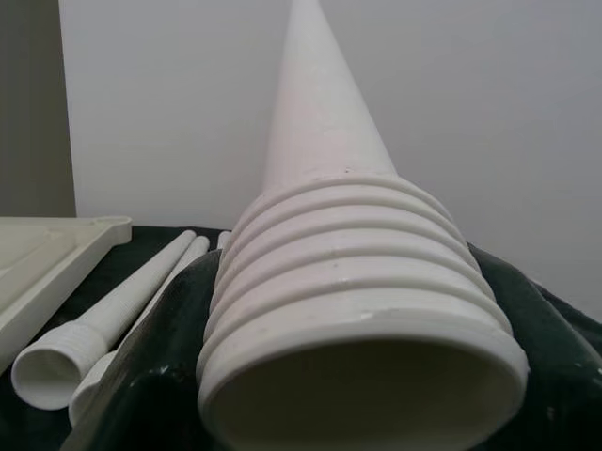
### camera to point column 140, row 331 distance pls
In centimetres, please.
That's 6.2 centimetres.

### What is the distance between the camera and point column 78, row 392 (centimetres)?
Close to 23.1 centimetres.

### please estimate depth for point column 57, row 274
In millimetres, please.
Looks like 406 millimetres.

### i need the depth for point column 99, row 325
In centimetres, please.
Somewhere near 30.8 centimetres.

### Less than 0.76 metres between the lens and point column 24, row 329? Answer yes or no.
Yes.

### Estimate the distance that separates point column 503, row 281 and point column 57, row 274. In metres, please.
About 0.453 metres apart.

